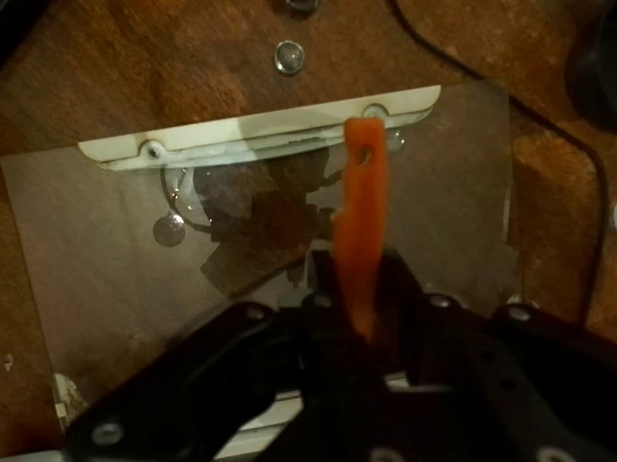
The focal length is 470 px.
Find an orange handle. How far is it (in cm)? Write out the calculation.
Location: (360, 219)
Opposite edges: (334, 225), (384, 230)
Span in the image = sqrt((384 - 334)**2 + (230 - 225)**2) = 50 px
Real span ~ 1.6 cm
Depth = focal length * real span / span in the image = 470 * 1.6 / 50 = 15.0 cm
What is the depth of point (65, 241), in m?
0.269
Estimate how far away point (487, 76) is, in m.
0.295
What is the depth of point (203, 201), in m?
0.288
